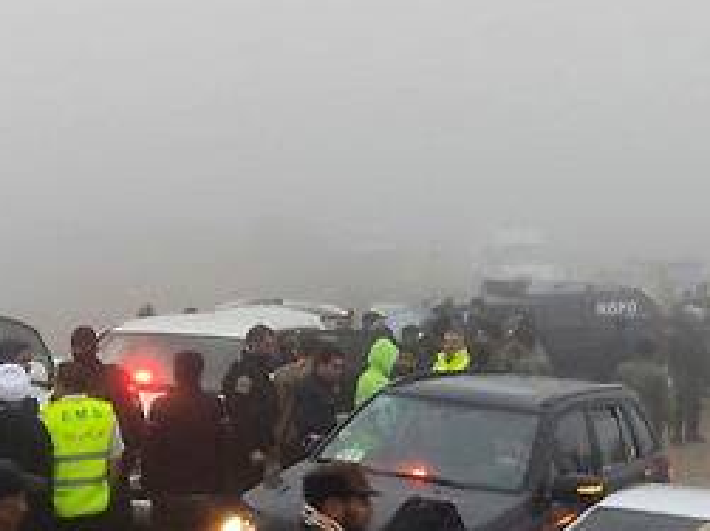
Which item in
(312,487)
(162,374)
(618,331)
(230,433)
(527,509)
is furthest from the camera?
(618,331)

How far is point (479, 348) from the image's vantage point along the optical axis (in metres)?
13.9

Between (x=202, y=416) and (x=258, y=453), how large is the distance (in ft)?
6.04

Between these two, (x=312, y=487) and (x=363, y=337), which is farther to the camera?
(x=363, y=337)

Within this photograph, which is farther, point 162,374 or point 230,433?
point 162,374

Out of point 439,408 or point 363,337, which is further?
point 363,337

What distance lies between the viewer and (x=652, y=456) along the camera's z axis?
8.63 meters

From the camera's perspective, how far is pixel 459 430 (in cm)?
778

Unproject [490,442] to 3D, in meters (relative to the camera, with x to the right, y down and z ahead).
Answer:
(0.80, 1.04, 7.63)

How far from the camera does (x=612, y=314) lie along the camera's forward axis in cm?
1857

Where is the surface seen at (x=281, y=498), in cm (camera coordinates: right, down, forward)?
(-41, 129, 723)

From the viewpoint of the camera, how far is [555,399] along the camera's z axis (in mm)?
7867

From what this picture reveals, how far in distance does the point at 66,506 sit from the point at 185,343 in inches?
161

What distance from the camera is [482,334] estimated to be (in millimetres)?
14853

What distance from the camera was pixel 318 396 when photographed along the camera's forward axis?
33.0 feet

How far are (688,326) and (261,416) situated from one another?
8379 mm

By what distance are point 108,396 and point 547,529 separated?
3.57m

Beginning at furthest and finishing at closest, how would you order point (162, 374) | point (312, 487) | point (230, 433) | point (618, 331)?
1. point (618, 331)
2. point (162, 374)
3. point (230, 433)
4. point (312, 487)

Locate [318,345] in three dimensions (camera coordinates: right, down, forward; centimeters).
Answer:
(-28, 63, 1013)

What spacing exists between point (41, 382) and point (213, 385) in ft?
5.79

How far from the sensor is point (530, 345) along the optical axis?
13949 millimetres

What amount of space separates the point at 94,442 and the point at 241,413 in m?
2.32

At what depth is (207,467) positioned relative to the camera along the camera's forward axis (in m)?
8.13
